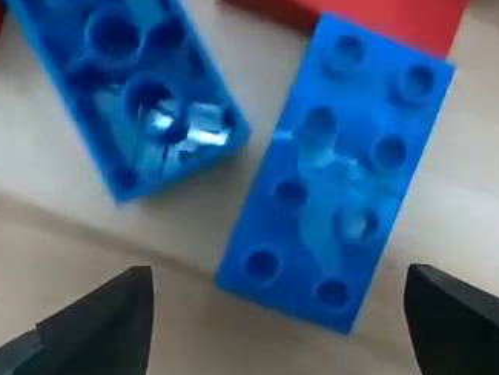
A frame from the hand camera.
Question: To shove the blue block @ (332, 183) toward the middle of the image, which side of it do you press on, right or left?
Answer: right

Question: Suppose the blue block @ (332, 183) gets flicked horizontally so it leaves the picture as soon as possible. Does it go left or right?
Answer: right

